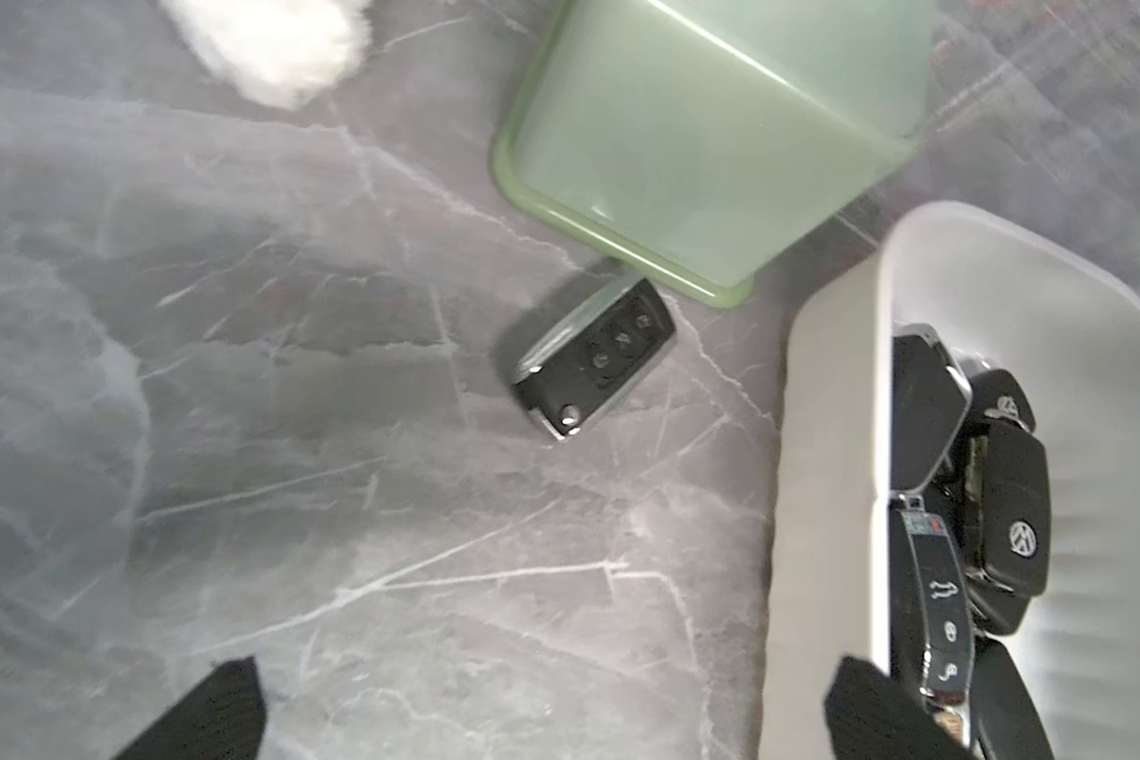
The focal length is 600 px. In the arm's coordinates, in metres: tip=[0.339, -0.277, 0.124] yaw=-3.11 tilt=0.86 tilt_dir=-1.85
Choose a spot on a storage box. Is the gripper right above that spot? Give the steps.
Storage box: pixel (823, 461)
Going straight down, the gripper lands at: (445, 632)
Offset right in the image ≈ 0.123 m
Offset up in the image ≈ 0.051 m
Image right, in the arm's axes = (cos(yaw), sin(yaw)) = (cos(-3.11), sin(-3.11)) = (-1.000, -0.032)
Image up, in the arm's axes = (-sin(yaw), cos(yaw)) = (0.032, -1.000)
Move = offset right × image right + offset up × image up = 0.123 × (-1.000, -0.032) + 0.051 × (0.032, -1.000) = (-0.121, -0.055) m
Target = tip + move = (0.339, -0.277) + (-0.121, -0.055) = (0.218, -0.332) m
Length of the move = √((-0.121)² + (-0.055)²) = 0.133 m
Lined up (within 0.02 m)? 0.133 ≥ 0.02, so no
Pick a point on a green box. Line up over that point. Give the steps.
Green box: pixel (702, 116)
Going straight down, the gripper lands at: (445, 632)
Offset right in the image ≈ 0.051 m
Offset up in the image ≈ 0.133 m
Image right, in the arm's axes = (cos(yaw), sin(yaw)) = (cos(-3.11), sin(-3.11)) = (-1.000, -0.032)
Image up, in the arm's axes = (-sin(yaw), cos(yaw)) = (0.032, -1.000)
Move = offset right × image right + offset up × image up = 0.051 × (-1.000, -0.032) + 0.133 × (0.032, -1.000) = (-0.047, -0.135) m
Target = tip + move = (0.339, -0.277) + (-0.047, -0.135) = (0.292, -0.412) m
Length of the move = √((-0.047)² + (-0.135)²) = 0.143 m
Lined up already (within 0.02 m)? 0.143 ≥ 0.02, so no
